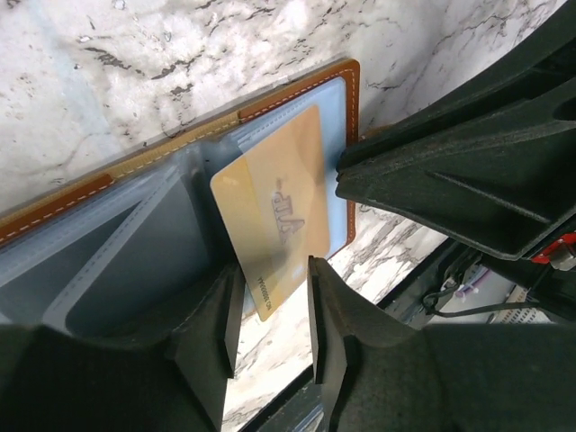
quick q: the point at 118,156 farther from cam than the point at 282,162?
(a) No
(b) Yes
(a) No

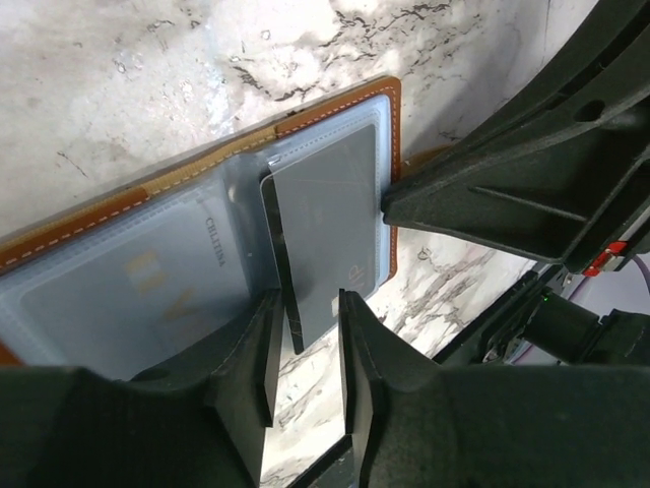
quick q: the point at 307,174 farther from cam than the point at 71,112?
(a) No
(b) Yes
(b) Yes

